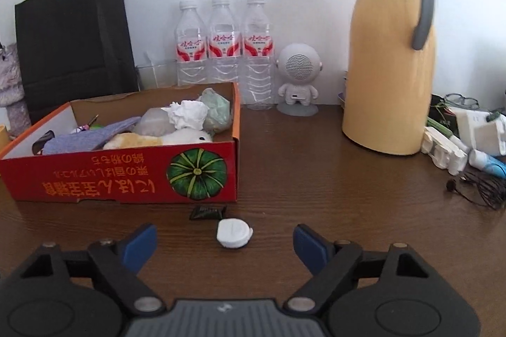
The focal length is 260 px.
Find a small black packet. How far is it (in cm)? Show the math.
Position in the image: (207, 212)
Endpoints: (190, 212), (225, 213)
Size in the image = √((225 − 190)² + (213 − 212)²) = 35 px
Real size ≈ 3.5 cm
Depth = focal length × real size ÷ size in the image = 260 × 3.5 ÷ 35 = 26.0 cm
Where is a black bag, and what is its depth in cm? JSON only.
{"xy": [73, 46], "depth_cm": 40.3}
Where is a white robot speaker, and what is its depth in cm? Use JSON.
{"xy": [297, 78], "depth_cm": 45.0}
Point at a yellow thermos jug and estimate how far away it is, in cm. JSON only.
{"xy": [389, 53], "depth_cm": 27.0}
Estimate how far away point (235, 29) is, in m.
0.440
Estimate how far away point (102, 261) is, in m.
0.073
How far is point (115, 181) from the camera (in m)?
0.257
